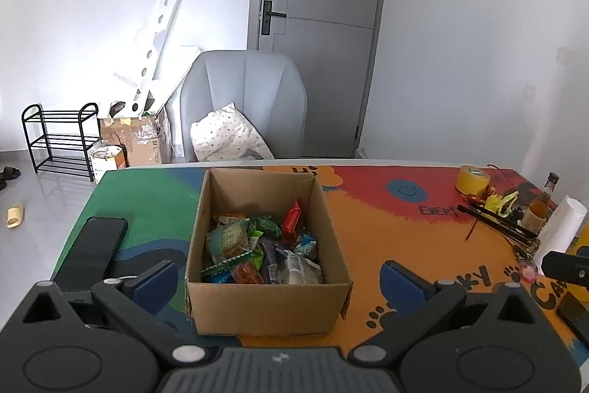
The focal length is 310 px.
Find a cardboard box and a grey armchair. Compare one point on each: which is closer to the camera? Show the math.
Cardboard box: pixel (249, 310), depth ≈ 27.6 cm
Grey armchair: pixel (263, 84), depth ≈ 112.8 cm
Depths: 27.6 < 112.8
Closer to the camera: cardboard box
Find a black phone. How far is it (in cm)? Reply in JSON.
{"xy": [92, 251], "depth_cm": 37.9}
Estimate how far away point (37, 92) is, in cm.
167.2
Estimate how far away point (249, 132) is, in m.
1.107
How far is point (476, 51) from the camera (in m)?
0.982
